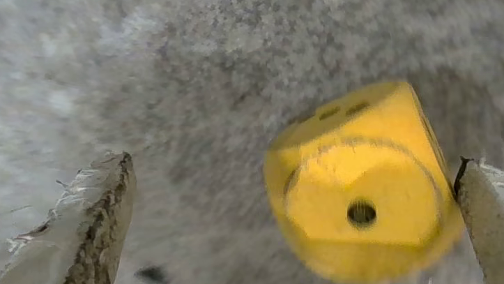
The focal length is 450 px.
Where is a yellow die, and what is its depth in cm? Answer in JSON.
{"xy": [365, 210], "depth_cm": 12.4}
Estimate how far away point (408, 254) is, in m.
0.128
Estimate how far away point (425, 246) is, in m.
0.126
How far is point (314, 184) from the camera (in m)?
0.123
